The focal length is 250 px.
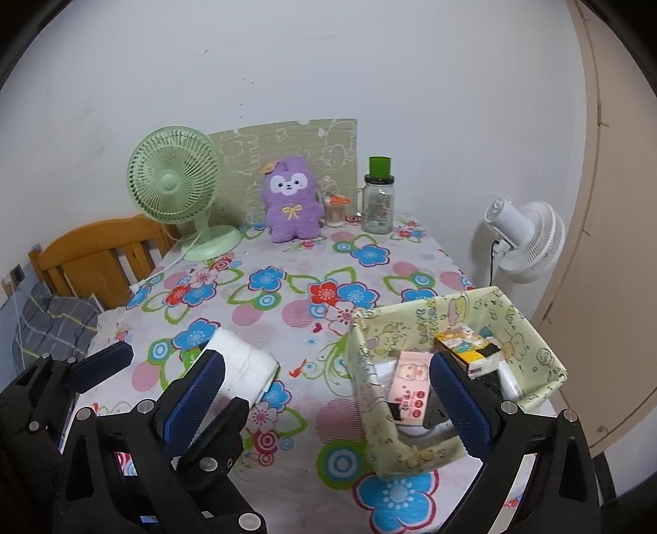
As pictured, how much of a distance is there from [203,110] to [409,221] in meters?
0.661

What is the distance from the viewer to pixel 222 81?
46.7 centimetres

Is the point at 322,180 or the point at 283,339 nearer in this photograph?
the point at 283,339

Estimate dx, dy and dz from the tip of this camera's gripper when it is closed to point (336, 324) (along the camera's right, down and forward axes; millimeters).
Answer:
(15, 28, 249)

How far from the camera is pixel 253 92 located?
503 mm

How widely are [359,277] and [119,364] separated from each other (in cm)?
40.8

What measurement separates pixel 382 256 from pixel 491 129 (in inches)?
23.86

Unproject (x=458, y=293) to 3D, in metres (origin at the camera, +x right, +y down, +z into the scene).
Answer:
(0.152, 0.014, 0.265)

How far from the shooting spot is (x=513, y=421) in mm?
55

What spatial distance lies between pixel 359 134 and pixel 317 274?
41.5cm

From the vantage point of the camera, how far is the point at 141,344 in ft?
1.123

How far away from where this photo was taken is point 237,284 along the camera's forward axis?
47.2 centimetres

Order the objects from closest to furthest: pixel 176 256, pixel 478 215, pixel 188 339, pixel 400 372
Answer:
1. pixel 400 372
2. pixel 188 339
3. pixel 176 256
4. pixel 478 215

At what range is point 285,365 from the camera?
0.319m

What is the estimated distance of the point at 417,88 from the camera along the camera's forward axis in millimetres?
519

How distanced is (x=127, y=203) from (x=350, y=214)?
2.389 feet

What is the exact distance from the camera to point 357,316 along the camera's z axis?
24.8 centimetres

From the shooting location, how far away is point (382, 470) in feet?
0.526

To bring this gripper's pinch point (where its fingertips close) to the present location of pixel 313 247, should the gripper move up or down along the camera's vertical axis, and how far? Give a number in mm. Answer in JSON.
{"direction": "up", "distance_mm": 116}

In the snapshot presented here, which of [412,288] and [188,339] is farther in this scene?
[412,288]

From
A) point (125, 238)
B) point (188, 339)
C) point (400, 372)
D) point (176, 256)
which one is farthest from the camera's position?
point (125, 238)

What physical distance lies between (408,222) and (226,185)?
527 millimetres

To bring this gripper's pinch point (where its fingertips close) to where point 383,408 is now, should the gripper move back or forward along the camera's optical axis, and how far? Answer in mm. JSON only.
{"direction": "forward", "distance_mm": 37}

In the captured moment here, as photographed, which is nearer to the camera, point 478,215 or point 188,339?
point 188,339

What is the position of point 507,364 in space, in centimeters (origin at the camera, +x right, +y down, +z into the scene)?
(21.5, 9.9, 23.2)

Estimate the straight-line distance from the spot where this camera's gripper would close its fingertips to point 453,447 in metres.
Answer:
0.117

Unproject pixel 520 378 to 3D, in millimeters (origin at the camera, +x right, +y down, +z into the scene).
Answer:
(222, 110, 210)
